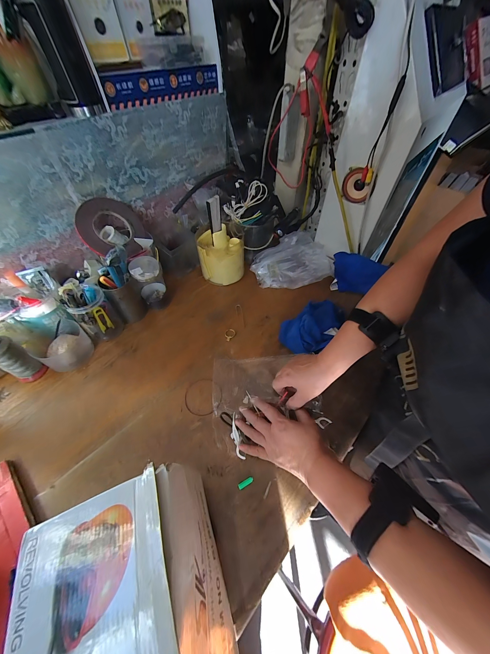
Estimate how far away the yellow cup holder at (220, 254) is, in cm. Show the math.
Opposite edges: (223, 223), (222, 285)
Real span ~ 17.1 cm
Apparent span = sqrt((223 - 222)**2 + (285 - 223)**2) = 62 px
Focal length ~ 230 px
Distance = focal length * real span / apparent span = 230 * 17.1 / 62 = 63.4 cm
